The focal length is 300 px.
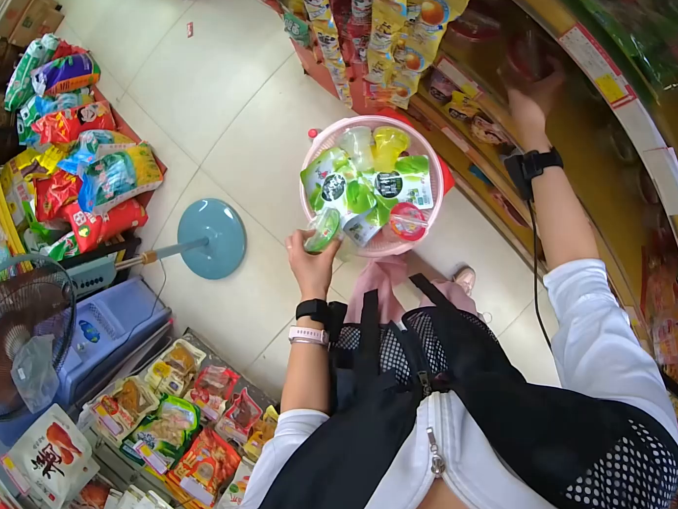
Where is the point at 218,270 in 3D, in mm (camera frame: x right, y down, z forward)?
(-564, 70, 1328)

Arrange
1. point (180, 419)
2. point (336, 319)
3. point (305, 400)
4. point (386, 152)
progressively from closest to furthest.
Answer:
point (305, 400) → point (336, 319) → point (386, 152) → point (180, 419)

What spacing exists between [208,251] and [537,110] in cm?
132.1

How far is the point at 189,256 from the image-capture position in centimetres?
132.2

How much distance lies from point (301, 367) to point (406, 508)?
0.297 meters

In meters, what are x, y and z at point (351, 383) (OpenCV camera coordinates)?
(0.015, 0.181, 0.396)

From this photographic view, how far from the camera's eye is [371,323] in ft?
1.735

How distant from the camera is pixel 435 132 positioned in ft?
3.218

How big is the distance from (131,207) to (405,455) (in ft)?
5.009

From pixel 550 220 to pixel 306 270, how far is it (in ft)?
1.223

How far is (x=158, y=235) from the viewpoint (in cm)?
135.5

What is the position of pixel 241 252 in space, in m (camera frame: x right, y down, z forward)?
(-0.439, -0.009, 1.309)

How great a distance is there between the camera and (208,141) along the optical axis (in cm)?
123.8

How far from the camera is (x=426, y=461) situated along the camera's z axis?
0.160 meters

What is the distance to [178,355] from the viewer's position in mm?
935

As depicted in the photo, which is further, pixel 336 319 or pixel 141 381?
pixel 141 381

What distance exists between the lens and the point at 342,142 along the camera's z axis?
675 mm

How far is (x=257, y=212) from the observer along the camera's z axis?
124.8 centimetres

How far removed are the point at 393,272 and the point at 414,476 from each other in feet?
3.185

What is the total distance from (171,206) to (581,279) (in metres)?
1.570

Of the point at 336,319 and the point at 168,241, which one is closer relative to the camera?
the point at 336,319

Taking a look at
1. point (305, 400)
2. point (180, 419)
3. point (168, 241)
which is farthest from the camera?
point (168, 241)

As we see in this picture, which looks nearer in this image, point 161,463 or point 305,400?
point 305,400
